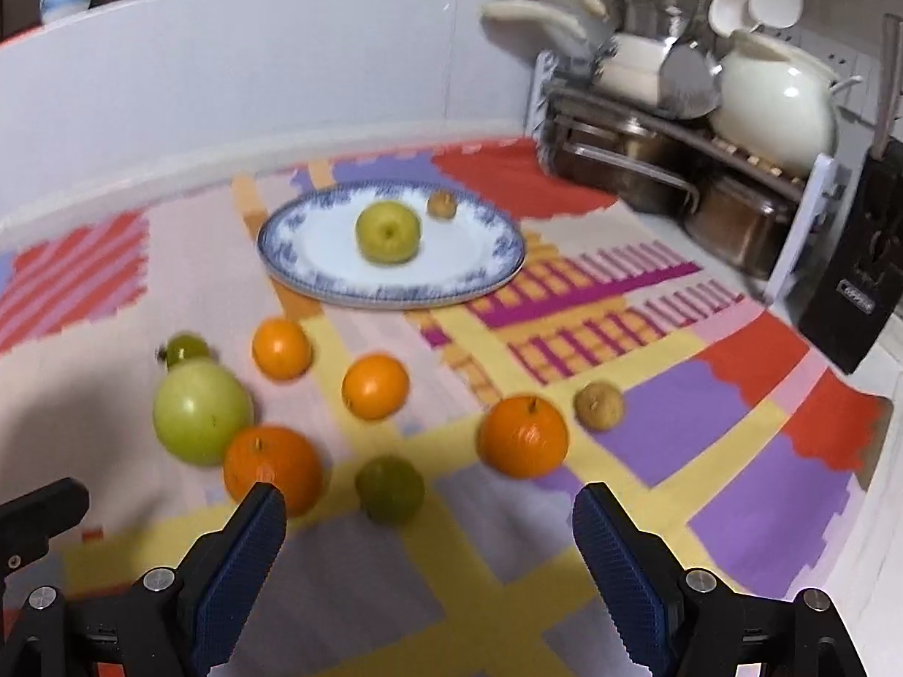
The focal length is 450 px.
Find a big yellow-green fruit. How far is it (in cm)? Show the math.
Location: (388, 231)
Edge pixels: (356, 232), (421, 232)
Apparent size = 421 - 356 = 65 px
Actual size ≈ 4.7 cm
Distance = focal length · actual size / apparent size = 450 · 4.7 / 65 = 32.5 cm
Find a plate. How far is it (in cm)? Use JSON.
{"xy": [469, 255], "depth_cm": 35.2}
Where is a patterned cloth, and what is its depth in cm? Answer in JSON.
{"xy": [445, 660], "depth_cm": 13.9}
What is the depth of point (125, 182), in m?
0.375
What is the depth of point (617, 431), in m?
0.229
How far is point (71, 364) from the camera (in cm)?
23.5
